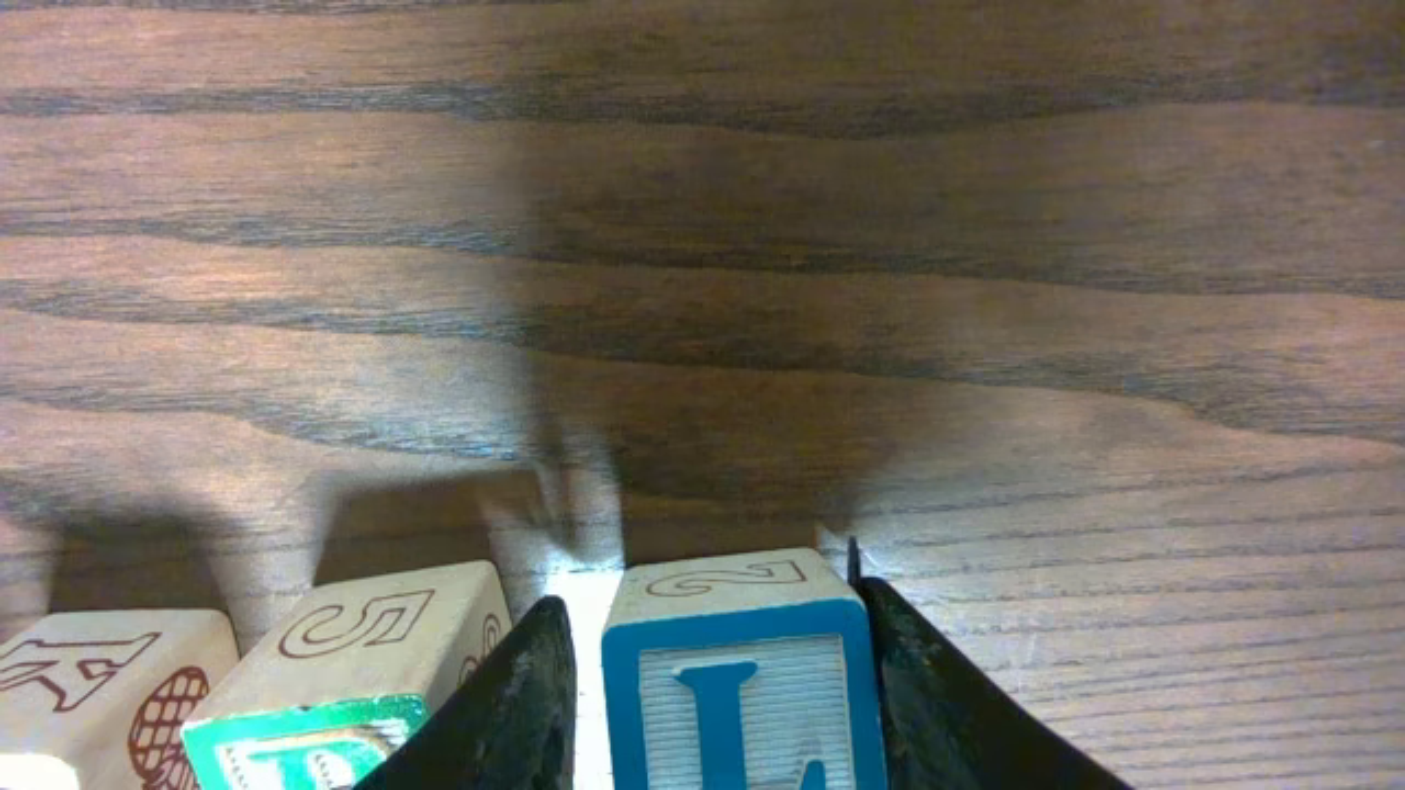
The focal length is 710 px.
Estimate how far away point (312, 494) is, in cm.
10.6
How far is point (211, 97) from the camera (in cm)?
9.2
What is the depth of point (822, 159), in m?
0.094
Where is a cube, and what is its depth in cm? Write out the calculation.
Location: (734, 648)
Opposite edges: (607, 690), (872, 665)
Size in pixels = sqrt((872 - 607)^2 + (690 - 665)^2) = 266 px
Real size: about 3.1 cm
Depth = focal length * real size / size in pixels = 710 * 3.1 / 266 = 8.3 cm
